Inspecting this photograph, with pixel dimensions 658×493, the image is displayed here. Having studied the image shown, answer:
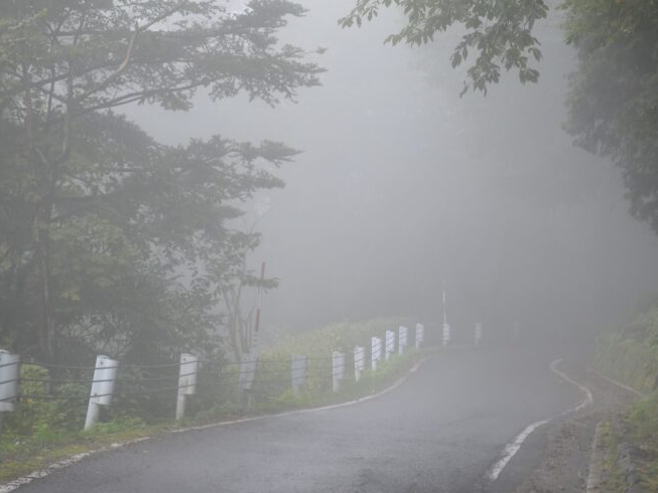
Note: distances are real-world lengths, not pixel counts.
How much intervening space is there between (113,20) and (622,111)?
1046 centimetres

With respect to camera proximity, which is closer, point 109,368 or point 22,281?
point 109,368

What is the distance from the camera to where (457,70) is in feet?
152

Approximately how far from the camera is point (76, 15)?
19.9m

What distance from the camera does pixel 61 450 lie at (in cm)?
1043

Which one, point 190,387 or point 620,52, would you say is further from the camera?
point 620,52

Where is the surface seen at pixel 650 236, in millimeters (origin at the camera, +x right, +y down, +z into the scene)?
(15695, -472, 49587)

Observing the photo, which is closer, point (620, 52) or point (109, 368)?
point (109, 368)

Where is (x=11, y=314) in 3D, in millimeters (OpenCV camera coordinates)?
(-5996, 1286, 18612)

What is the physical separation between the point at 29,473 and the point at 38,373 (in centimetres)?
701

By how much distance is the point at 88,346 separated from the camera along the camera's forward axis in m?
19.9

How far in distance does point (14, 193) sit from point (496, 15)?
9616mm

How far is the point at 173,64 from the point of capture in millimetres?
21714

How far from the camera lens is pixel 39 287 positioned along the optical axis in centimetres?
1886

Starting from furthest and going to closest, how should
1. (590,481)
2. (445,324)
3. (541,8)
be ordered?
(445,324) → (541,8) → (590,481)

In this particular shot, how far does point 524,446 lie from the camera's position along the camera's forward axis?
527 inches

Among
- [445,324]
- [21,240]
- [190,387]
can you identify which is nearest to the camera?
[190,387]

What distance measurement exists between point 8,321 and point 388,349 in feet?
45.4

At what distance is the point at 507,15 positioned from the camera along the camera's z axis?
40.4 ft

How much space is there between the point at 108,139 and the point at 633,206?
1242 centimetres

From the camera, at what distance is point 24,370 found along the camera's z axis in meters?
16.1

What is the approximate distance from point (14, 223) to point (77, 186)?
1.60 meters

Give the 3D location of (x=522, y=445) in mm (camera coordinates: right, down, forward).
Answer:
(2582, 2662, 13504)
